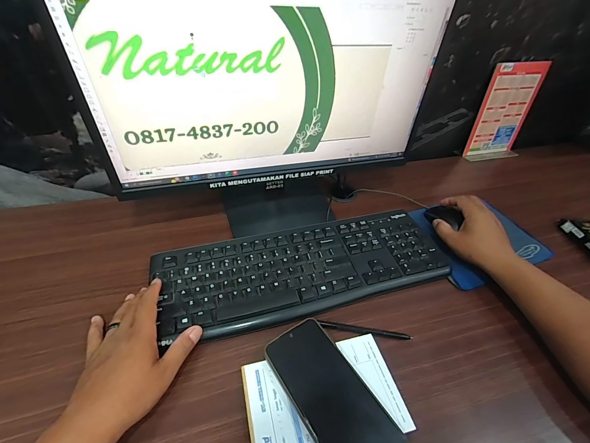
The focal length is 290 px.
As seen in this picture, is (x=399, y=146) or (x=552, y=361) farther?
(x=399, y=146)

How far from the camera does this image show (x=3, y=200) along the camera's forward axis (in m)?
0.526

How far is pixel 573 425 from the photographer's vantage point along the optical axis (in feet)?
1.043

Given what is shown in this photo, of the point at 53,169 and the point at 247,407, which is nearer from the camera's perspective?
the point at 247,407

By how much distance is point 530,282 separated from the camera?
15.43 inches

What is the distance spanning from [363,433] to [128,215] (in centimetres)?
48.8

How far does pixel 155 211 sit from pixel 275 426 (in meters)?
0.403

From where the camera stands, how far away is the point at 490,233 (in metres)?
0.428

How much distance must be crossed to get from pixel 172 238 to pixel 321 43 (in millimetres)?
372

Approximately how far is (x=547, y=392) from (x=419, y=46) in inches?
18.74

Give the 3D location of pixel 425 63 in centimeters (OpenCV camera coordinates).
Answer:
(19.6, -23.8, 43.4)

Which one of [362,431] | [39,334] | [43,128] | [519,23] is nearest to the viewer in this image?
[362,431]

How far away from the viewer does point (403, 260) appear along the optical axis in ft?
1.476

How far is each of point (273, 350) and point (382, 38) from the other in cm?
44.0

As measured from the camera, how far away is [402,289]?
1.388 feet

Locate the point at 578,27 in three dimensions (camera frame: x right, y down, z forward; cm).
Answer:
(59.8, -40.9, 60.9)

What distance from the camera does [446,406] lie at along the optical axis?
12.87 inches

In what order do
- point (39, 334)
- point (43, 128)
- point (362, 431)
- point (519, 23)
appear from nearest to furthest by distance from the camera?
1. point (362, 431)
2. point (39, 334)
3. point (43, 128)
4. point (519, 23)

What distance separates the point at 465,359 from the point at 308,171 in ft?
1.156

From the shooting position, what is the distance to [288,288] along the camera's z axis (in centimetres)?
40.4

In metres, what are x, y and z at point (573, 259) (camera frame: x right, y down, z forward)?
(0.505, 0.069, 0.524)

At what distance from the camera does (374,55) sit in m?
0.426

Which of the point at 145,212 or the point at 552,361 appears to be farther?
the point at 145,212
